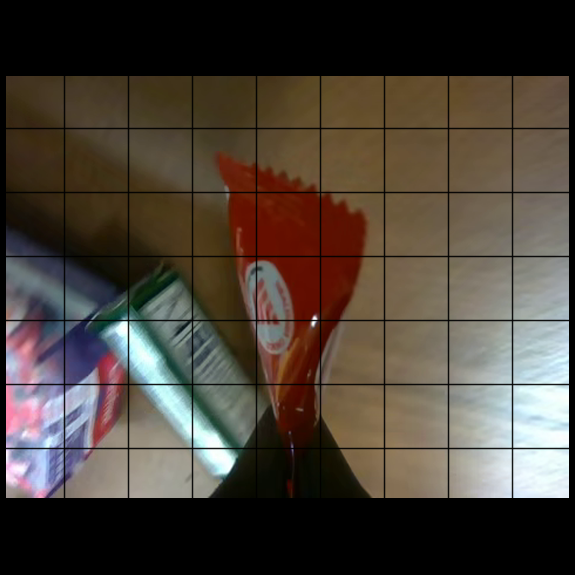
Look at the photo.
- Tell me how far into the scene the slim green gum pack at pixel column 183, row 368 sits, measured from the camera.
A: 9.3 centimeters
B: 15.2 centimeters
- B
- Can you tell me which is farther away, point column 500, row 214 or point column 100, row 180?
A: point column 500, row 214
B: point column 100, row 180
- B
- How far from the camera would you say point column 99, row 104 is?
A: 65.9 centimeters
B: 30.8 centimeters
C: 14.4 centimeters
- C
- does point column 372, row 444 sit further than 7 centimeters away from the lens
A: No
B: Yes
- B
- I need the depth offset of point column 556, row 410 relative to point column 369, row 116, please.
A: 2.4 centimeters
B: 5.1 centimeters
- A
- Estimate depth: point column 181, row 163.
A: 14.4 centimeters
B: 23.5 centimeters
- A
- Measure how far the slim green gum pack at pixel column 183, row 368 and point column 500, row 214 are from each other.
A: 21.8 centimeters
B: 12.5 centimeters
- B
